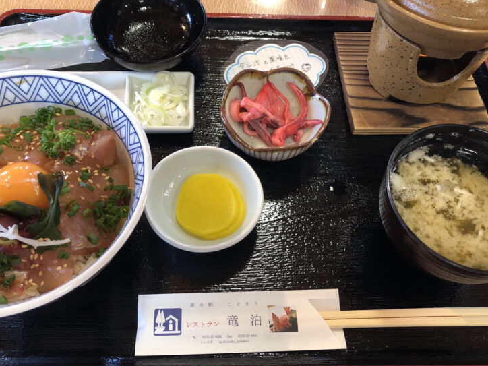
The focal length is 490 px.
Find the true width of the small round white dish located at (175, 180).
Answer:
Around 7.0 cm.
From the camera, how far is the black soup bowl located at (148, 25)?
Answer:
Around 35.9 cm.
